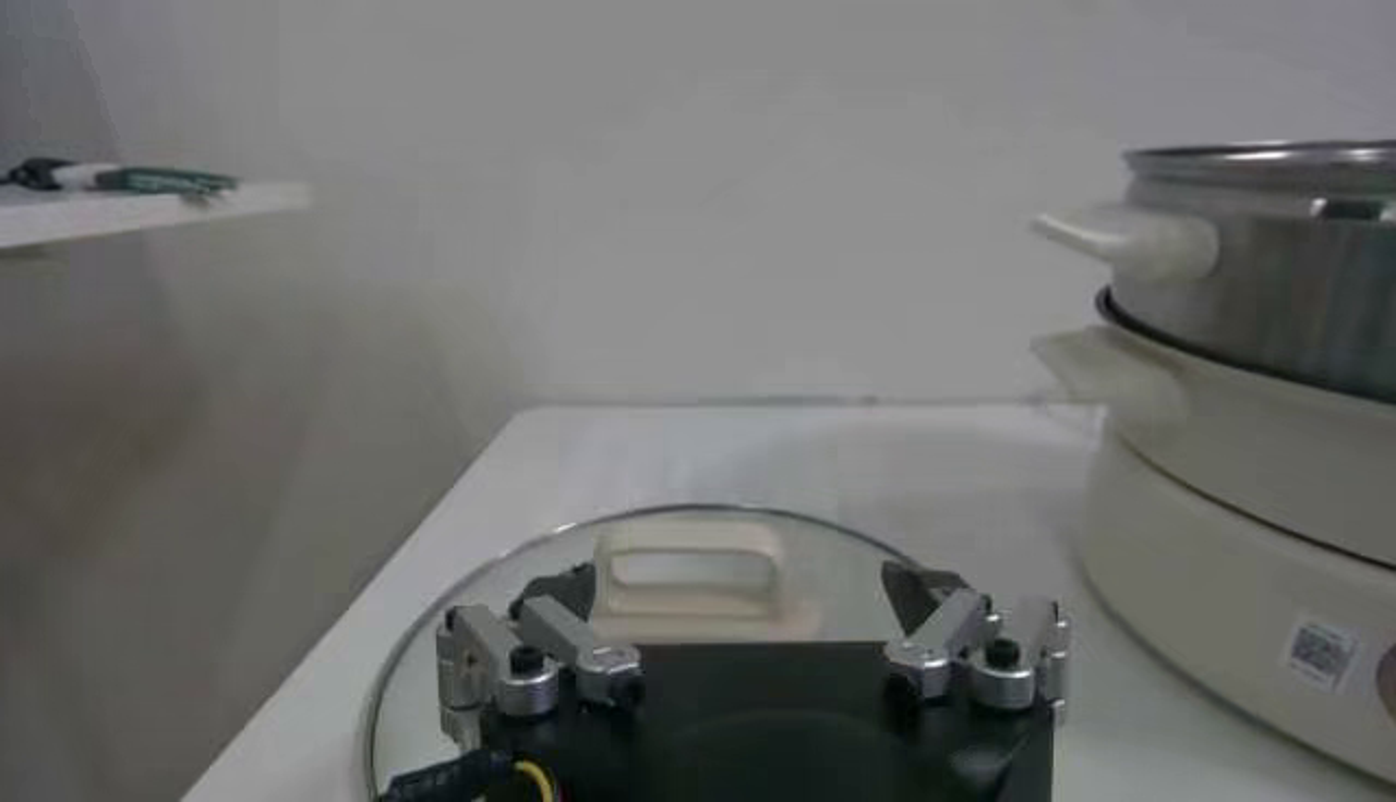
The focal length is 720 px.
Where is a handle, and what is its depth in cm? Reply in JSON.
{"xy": [1157, 247], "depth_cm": 27.3}
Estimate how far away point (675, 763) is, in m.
0.131
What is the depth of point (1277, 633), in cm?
26.2
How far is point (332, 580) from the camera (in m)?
0.794
